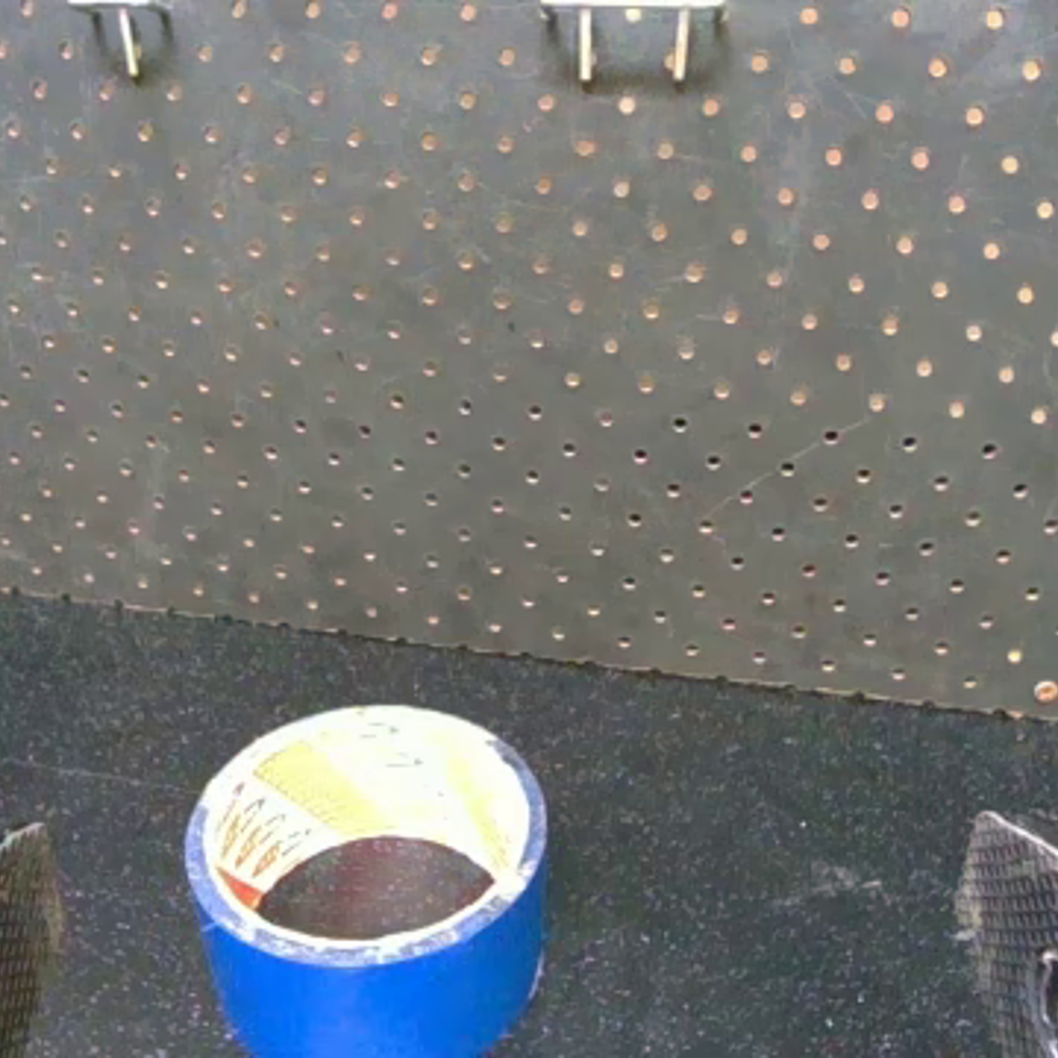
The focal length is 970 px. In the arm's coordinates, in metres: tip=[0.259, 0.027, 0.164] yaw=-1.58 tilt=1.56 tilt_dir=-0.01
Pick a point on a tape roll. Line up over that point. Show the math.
Tape roll: pixel (362, 880)
Where the gripper would land: below the image
Error right in the image ≈ -0.046 m
Error up in the image ≈ 0.135 m
Image right, in the arm's axes = (cos(yaw), sin(yaw)) = (cos(-1.58), sin(-1.58)) = (-0.009, -1.000)
Image up, in the arm's axes = (-sin(yaw), cos(yaw)) = (1.000, -0.009)
Move = error right * image right + error up * image up = -0.046 * (-0.009, -1.000) + 0.135 * (1.000, -0.009) = (0.135, 0.045) m
Goal = tip + move = (0.259, 0.027) + (0.135, 0.045) = (0.394, 0.072) m
Length of the move = sqrt(0.135^2 + 0.045^2) = 0.142 m
Lined up before moving (within 0.02 m)? 0.142 >= 0.02, so no
